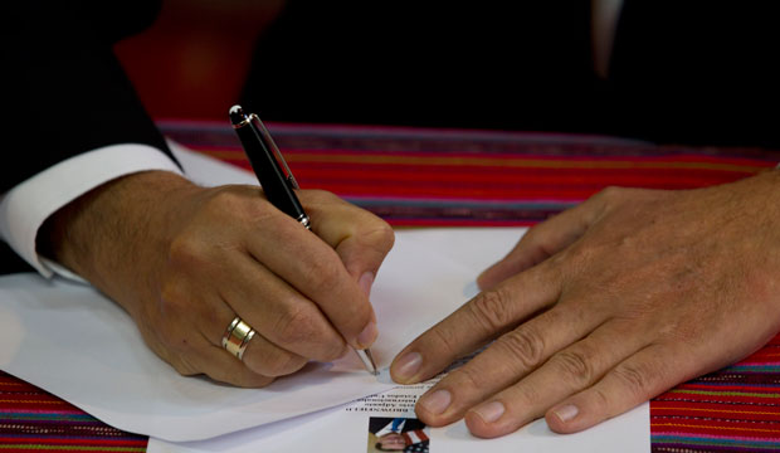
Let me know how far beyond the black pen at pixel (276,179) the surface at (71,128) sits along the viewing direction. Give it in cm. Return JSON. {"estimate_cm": 11.1}
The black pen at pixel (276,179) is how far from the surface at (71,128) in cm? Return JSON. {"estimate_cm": 15.8}
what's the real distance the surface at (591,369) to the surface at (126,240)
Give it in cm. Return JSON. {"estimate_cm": 22.2}
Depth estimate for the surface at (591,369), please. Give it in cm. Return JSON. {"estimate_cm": 60.0}
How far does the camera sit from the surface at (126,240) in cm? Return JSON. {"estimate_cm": 65.9}
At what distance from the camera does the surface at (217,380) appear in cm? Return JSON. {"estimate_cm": 62.4}
